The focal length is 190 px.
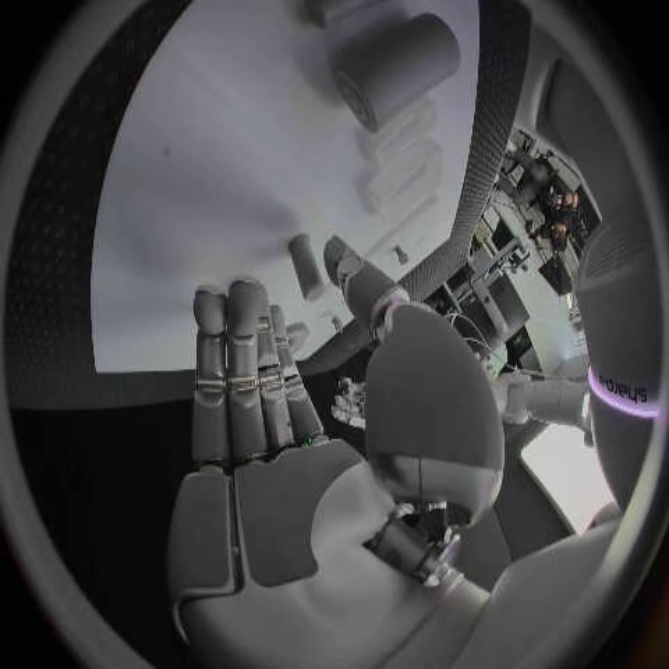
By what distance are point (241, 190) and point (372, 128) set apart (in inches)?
2.95

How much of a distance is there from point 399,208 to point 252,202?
147mm

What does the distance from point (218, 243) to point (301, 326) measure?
0.175m

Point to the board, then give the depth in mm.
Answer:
(211, 167), 67 mm

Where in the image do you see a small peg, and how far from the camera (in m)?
[307, 266], 0.119 m

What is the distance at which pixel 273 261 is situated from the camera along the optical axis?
0.485 ft

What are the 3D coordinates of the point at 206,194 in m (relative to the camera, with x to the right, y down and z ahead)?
(-0.065, -0.059, 0.076)

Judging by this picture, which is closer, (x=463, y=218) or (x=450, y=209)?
(x=450, y=209)

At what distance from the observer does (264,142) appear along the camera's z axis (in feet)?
0.243

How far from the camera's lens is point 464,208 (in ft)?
0.816

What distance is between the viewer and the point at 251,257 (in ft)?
0.427

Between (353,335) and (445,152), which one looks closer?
(445,152)

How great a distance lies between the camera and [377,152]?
0.110 metres

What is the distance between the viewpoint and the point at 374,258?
22.6 cm

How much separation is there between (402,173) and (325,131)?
0.279 ft

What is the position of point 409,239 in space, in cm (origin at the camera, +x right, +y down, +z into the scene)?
(10.7, -10.2, 22.7)

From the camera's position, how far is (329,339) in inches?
16.10

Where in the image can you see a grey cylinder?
(395,63)

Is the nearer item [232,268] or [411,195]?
[232,268]

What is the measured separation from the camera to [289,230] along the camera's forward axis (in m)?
0.132
